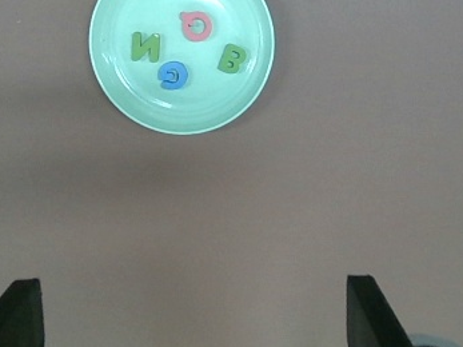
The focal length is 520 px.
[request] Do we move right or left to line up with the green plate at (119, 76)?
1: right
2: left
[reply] 2
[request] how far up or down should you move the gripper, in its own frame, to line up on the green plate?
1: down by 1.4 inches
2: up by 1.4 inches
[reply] 2
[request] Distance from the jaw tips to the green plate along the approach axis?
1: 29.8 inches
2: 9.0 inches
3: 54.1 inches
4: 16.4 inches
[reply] 4
